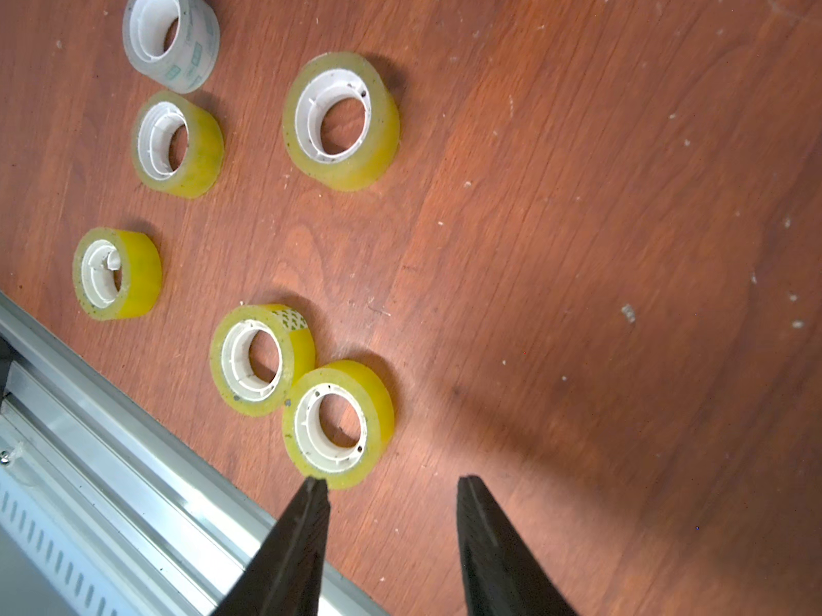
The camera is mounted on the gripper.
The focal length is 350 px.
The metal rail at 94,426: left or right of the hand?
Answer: Hmm, left.
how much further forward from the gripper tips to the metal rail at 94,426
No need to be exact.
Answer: 0.10 meters or so.
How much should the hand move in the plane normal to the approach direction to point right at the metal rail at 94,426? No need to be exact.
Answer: You'd move 0.20 meters to the left and 0.08 meters down.
